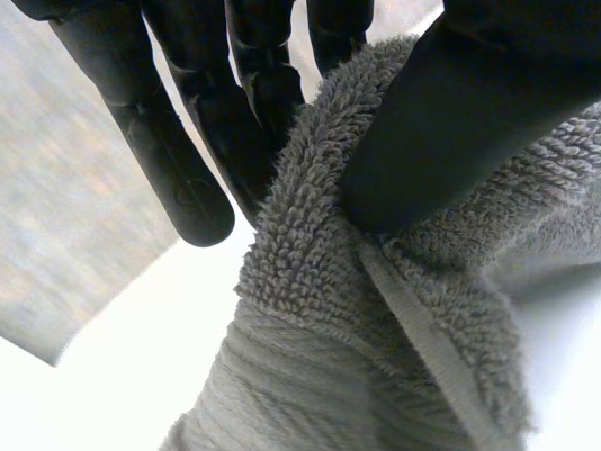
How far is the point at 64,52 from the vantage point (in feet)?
1.946

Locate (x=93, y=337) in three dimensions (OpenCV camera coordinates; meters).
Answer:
(-0.307, 0.168, 0.666)

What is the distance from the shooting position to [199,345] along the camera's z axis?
1.628 ft

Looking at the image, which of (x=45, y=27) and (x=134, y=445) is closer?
(x=134, y=445)

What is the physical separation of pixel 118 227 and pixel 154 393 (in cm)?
29.7

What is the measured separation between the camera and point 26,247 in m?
0.643

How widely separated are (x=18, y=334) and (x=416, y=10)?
84.1 centimetres

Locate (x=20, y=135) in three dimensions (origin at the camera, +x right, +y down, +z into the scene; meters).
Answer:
(-0.367, -0.118, 0.601)

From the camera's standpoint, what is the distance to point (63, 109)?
2.006ft

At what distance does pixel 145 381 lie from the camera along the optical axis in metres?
0.506

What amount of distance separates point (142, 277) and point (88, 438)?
271 mm

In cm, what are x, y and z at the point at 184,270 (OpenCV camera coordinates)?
(-16.9, 6.6, 65.1)

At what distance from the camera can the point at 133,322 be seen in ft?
2.058

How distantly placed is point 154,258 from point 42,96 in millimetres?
276

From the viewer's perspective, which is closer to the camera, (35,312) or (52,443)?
(52,443)

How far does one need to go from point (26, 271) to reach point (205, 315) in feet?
1.008

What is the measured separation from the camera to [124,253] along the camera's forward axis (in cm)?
70.1

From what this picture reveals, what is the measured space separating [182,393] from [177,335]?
97mm

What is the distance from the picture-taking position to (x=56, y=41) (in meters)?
0.587

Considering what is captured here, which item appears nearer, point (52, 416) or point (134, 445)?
point (134, 445)

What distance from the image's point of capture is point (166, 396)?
0.466m
